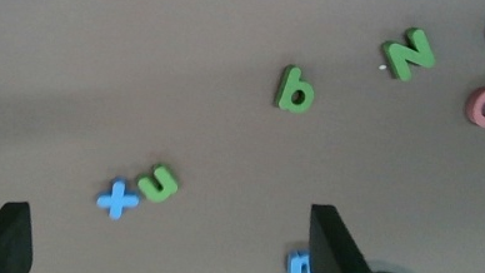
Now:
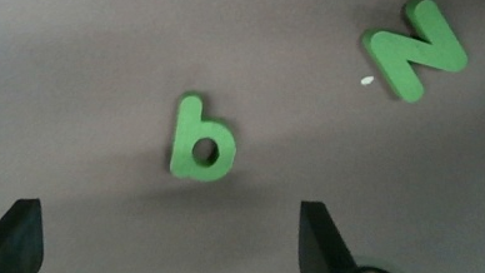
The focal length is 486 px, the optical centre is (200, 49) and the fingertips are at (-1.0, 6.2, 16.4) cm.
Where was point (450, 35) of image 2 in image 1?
[428, 48]
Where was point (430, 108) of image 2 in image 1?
[413, 85]
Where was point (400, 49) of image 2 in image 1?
[403, 53]
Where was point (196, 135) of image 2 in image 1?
[295, 88]
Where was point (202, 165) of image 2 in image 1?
[295, 103]
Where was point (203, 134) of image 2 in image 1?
[298, 88]
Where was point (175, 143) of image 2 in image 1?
[284, 90]
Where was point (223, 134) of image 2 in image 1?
[308, 88]
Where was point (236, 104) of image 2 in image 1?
[315, 74]
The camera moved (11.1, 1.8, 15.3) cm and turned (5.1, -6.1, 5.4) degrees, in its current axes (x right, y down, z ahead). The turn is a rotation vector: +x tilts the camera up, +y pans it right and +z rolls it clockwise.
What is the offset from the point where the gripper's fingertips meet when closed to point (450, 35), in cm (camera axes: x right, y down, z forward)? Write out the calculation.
Match in image 1: (428, 48)
Lens distortion: small
Without the rotation = (428, 48) rotated by (-5.1, 6.1, -5.4) degrees = (496, 67)
Shift in x = 496 - 450 = 46 px
Pixels from centre = 496 - 200 = 296 px
Depth = (focal length * move right - pixels from centre * move ahead) / shift = (486 * 11.1 - 296 * 15.3) / 46 = (5394.6 - 4528.8) / 46 = 865.8 / 46 = 18.8 cm
Right of the camera = (x - centre x) * depth / focal length = (450 - 200) * 18.8 / 486 = 9.7 cm
Down from the camera = (y - centre y) * depth / focal length = (35 - 49) * 18.8 / 486 = -0.5 cm
From the fingertips = (right, down, depth) - fingertips = (9.7, -0.5, 18.8) - (-1.0, 6.2, 16.4) = (10.7, -6.7, 2.4) cm
Between the fingers? no
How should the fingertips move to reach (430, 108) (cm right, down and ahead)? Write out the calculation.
Match in image 1: (413, 85)
Lens distortion: small
Without the rotation = (413, 85) rotated by (-5.1, 6.1, -5.4) degrees = (485, 108)
Shift in x = 485 - 430 = 55 px
Pixels from centre = 485 - 200 = 285 px
Depth = (focal length * move right - pixels from centre * move ahead) / shift = (486 * 11.1 - 285 * 15.3) / 55 = (5394.6 - 4360.5) / 55 = 1034.1 / 55 = 18.8 cm
Right of the camera = (x - centre x) * depth / focal length = (430 - 200) * 18.8 / 486 = 8.9 cm
Down from the camera = (y - centre y) * depth / focal length = (108 - 49) * 18.8 / 486 = 2.3 cm
From the fingertips = (right, down, depth) - fingertips = (8.9, 2.3, 18.8) - (-1.0, 6.2, 16.4) = (9.9, -3.9, 2.4) cm
Between the fingers? no
